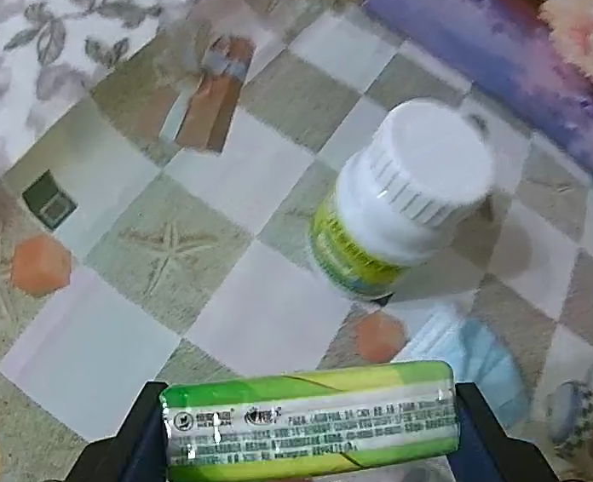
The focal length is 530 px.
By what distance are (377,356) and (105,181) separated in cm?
17.0

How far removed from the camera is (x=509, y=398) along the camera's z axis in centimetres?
25.4

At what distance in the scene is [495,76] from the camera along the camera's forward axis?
0.374 m

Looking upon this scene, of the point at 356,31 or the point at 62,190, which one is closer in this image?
the point at 62,190

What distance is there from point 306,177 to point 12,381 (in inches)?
7.66

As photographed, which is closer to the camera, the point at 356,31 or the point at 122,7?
the point at 122,7

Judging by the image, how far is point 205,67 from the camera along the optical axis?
12.18 inches

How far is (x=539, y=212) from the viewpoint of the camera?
343 mm

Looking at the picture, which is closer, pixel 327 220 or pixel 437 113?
pixel 437 113

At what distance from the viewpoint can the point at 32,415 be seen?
20.5 centimetres

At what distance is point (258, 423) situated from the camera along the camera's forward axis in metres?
0.103

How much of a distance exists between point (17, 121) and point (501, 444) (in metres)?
0.295

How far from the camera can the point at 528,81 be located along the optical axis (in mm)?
364

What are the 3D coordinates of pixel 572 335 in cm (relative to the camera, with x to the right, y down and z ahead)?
(18.0, 6.1, 30.5)

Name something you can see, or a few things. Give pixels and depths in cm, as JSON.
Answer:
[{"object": "white-capped bottle", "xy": [402, 193], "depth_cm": 19.7}, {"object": "checked tablecloth", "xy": [172, 304], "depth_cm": 25.0}, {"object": "green tissue pack", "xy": [308, 424], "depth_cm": 10.3}]

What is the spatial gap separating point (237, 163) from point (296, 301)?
8.7 centimetres

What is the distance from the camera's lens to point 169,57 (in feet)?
0.961

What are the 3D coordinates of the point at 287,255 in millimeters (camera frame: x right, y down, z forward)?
(-5, 8, 279)
